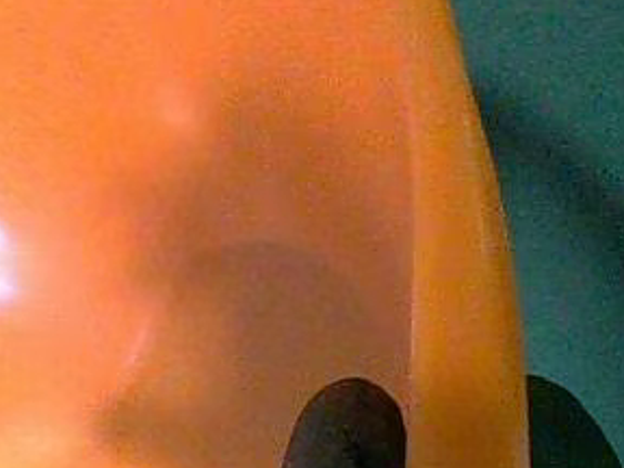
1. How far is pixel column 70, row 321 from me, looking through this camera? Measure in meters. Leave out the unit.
0.190
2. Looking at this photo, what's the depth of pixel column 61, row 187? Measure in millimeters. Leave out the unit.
181
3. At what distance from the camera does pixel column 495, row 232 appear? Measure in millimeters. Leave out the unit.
67
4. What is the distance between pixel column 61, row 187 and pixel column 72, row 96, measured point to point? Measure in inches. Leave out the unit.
0.8
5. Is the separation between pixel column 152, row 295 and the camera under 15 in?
Yes
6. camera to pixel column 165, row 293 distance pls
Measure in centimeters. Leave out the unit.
18.0
